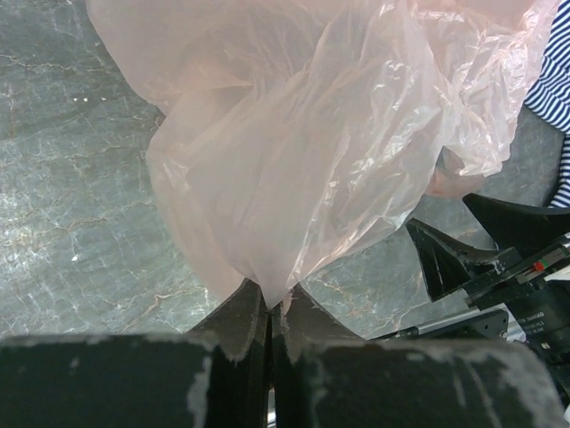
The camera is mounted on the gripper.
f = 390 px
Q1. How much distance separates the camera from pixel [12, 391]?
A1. 3.0 centimeters

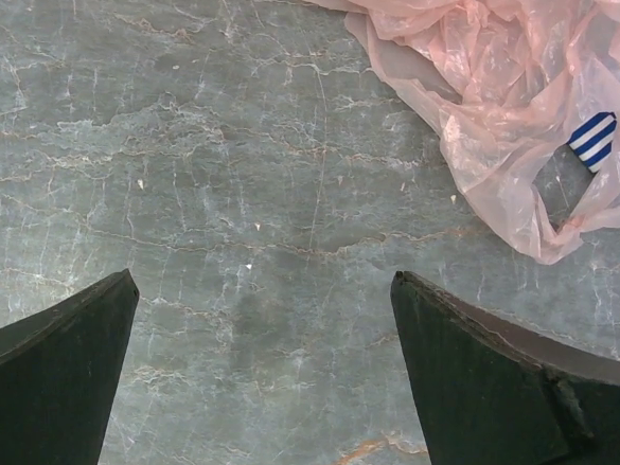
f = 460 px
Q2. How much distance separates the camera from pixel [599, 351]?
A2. 30.0 centimeters

